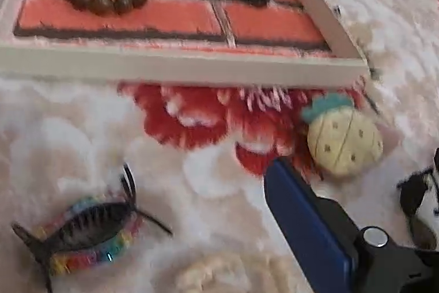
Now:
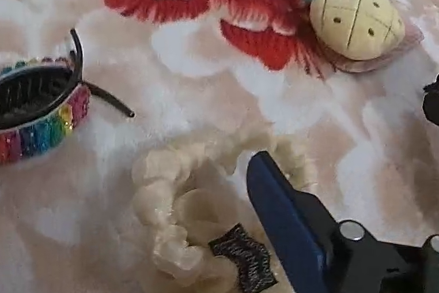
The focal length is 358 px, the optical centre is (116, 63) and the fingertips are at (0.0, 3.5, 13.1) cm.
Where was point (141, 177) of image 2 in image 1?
[183, 286]
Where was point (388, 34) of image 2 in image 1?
[367, 157]
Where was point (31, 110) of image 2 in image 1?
[100, 234]
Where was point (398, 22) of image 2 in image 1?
[378, 144]
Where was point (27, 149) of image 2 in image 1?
[100, 262]
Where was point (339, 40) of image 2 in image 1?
[327, 164]
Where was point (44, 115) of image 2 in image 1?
[111, 238]
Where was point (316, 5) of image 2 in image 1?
[313, 132]
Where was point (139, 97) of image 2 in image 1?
[176, 218]
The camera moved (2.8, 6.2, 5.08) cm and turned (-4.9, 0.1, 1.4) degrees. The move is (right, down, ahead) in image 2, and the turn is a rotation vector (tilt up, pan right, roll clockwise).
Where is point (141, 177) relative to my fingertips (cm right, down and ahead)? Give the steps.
In image 1: (183, 286)
Lens distortion: too large to triangulate
Depth ≈ 11.4 cm
Right of the camera ≈ 0.8 cm
Down from the camera ≈ 3.8 cm
Offset = (right, down, depth) − fingertips = (0.8, 3.8, 11.4) − (0.0, 3.5, 13.1) = (0.8, 0.3, -1.7) cm
Between the fingers? yes
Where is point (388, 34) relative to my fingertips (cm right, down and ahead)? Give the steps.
In image 1: (367, 157)
Lens distortion: too large to triangulate
Depth ≈ 15.8 cm
Right of the camera ≈ 15.3 cm
Down from the camera ≈ -1.6 cm
Offset = (right, down, depth) − fingertips = (15.3, -1.6, 15.8) − (0.0, 3.5, 13.1) = (15.3, -5.1, 2.7) cm
Between the fingers? no
